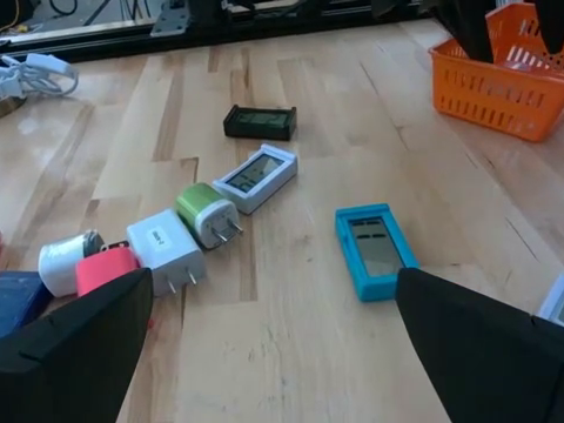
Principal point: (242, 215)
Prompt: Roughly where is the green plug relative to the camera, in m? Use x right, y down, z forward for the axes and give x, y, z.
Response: [-0.024, 0.001, 0.237]

